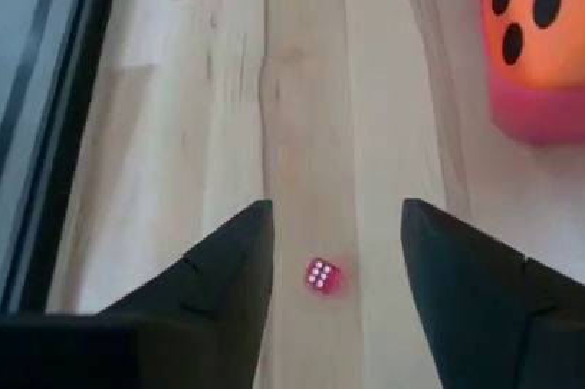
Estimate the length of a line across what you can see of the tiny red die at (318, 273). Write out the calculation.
Real size ≈ 2.0 cm
Opposite edges: (306, 267), (341, 286)
Size in pixels = √((341 - 306)² + (286 - 267)²) = 40 px
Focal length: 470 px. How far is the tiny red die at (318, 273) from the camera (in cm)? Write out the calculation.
Distance from the camera = focal length · real size / size in pixels = 470 · 2.0 / 40 = 23.5 cm
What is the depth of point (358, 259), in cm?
22.8
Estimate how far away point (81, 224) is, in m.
0.286
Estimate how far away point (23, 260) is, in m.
0.270
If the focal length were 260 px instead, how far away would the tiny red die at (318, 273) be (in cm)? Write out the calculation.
Distance from the camera = focal length · real size / size in pixels = 260 · 2.0 / 40 = 13.0 cm
